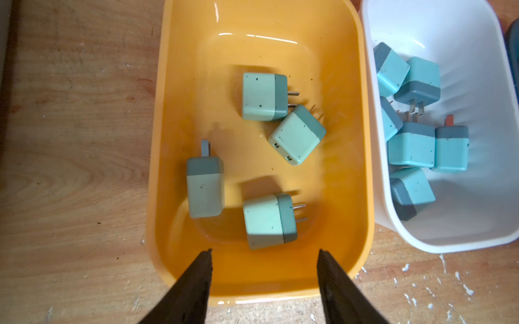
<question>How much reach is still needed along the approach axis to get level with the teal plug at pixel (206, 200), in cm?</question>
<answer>5.4</answer>
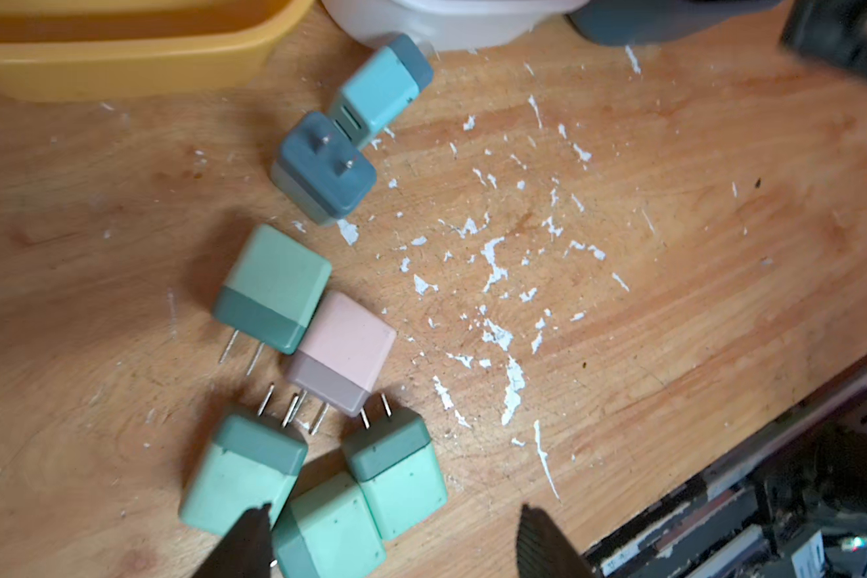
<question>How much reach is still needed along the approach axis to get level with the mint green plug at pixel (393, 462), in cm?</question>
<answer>9.1</answer>
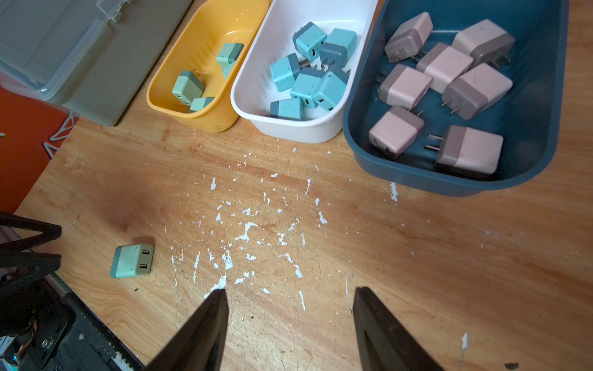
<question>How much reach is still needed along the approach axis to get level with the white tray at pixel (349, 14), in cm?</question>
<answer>34.3</answer>
